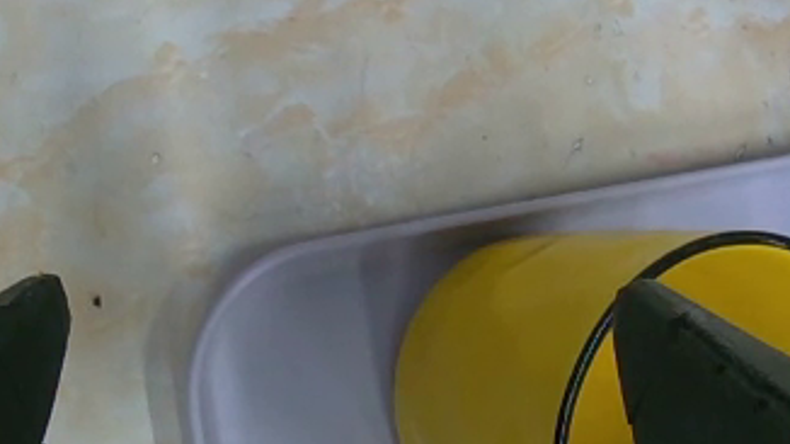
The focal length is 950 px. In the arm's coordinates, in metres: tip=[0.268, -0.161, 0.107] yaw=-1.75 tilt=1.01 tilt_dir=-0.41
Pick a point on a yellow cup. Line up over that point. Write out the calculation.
Yellow cup: pixel (507, 370)
Going straight down, the gripper lands at: (226, 296)
Gap right in the image ≈ 0.047 m
Gap up in the image ≈ -0.015 m
Image right, in the arm's axes = (cos(yaw), sin(yaw)) = (cos(-1.75), sin(-1.75)) = (-0.178, -0.984)
Image up, in the arm's axes = (-sin(yaw), cos(yaw)) = (0.984, -0.178)
Move = gap right × image right + gap up × image up = 0.047 × (-0.178, -0.984) + (-0.015) × (0.984, -0.178) = (-0.023, -0.044) m
Goal = tip + move = (0.268, -0.161) + (-0.023, -0.044) = (0.245, -0.205) m
Distance to move = √((-0.023)² + (-0.044)²) = 0.050 m
Lined up before moving (within 0.02 m)? 0.050 ≥ 0.02, so no
